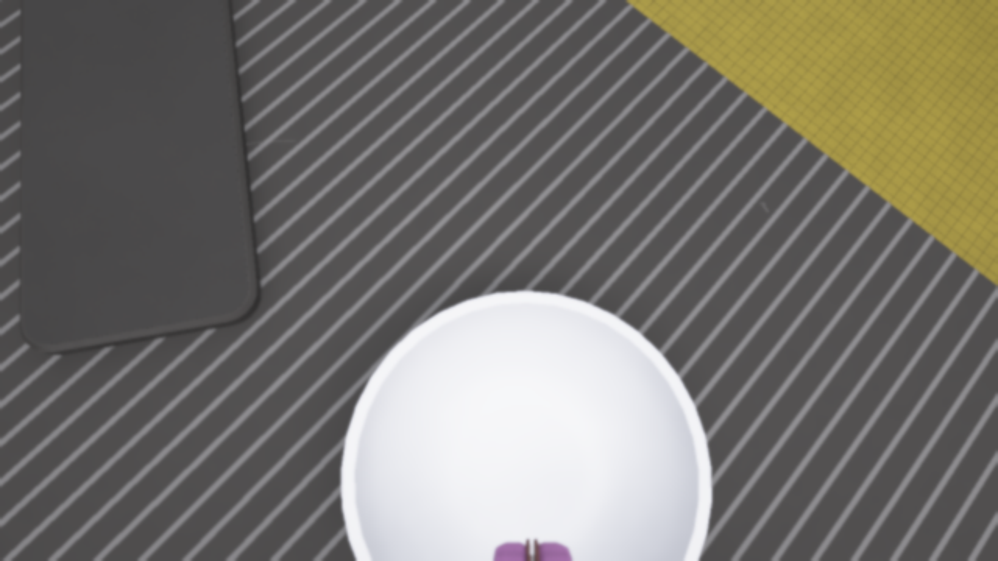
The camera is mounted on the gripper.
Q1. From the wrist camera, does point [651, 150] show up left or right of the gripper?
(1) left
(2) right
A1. 2

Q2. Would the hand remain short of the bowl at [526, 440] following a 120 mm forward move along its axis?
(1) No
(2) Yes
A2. 1

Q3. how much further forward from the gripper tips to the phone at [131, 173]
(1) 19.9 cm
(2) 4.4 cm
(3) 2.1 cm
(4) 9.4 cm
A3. 4

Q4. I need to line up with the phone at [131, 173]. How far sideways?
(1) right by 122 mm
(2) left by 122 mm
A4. 2

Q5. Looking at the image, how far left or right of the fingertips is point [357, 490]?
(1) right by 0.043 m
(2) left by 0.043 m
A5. 2

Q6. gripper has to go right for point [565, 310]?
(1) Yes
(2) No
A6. 1

